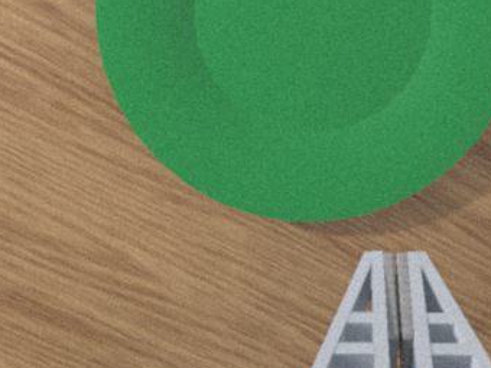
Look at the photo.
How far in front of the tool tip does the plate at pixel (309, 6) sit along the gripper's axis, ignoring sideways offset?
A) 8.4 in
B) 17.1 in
A) 8.4 in
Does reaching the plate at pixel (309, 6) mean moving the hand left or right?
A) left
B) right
A) left
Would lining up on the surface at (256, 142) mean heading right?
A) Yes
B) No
B) No
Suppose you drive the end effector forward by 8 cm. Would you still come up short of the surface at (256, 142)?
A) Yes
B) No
A) Yes
